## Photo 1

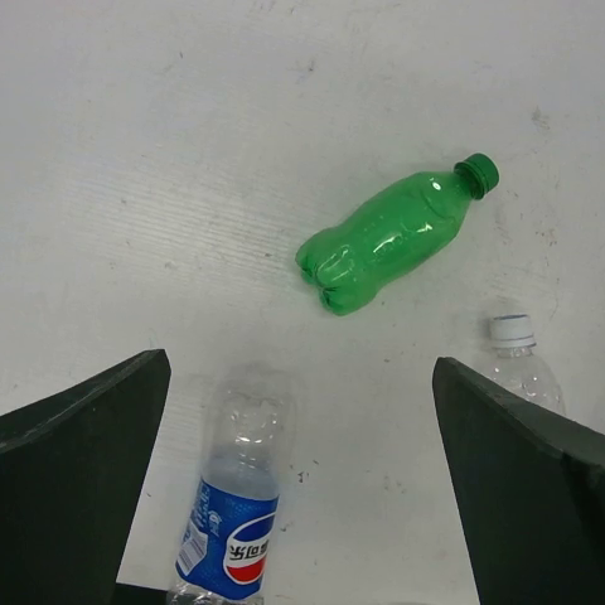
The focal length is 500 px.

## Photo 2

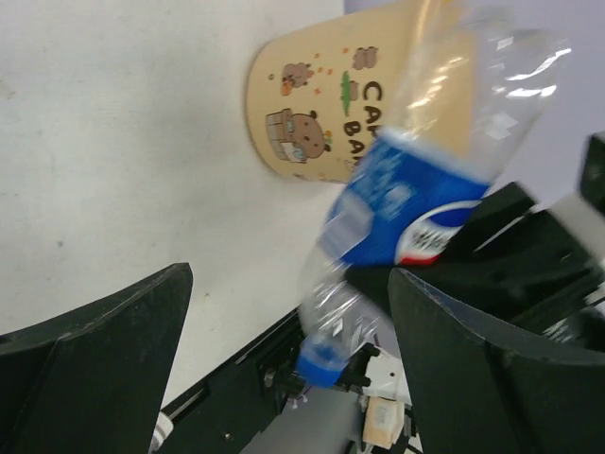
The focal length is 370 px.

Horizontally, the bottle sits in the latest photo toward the right.
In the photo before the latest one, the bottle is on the right.
